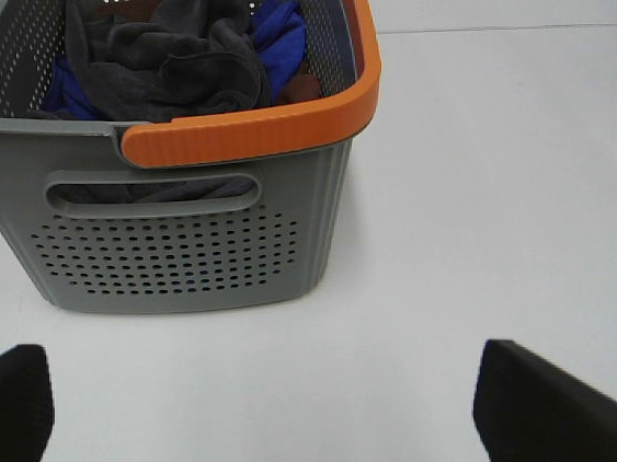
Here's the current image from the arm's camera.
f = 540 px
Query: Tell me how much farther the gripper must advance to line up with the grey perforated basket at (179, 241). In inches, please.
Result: 8.7 inches
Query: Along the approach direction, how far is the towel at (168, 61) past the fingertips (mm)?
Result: 399 millimetres
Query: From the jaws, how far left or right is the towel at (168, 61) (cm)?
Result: 7.8 centimetres left
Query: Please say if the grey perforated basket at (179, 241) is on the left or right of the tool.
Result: left
